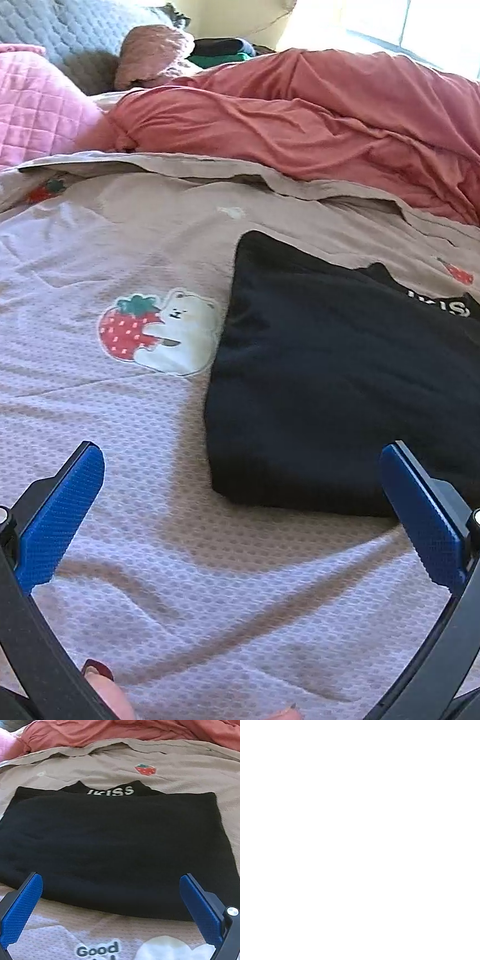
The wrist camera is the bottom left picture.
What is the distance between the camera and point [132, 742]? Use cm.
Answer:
46.8 cm
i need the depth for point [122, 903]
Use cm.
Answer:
17.1 cm
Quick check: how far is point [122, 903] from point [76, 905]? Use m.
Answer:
0.051 m
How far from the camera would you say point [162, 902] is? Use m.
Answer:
0.166 m
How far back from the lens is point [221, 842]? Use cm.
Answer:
20.6 cm
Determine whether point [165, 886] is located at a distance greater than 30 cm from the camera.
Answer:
No
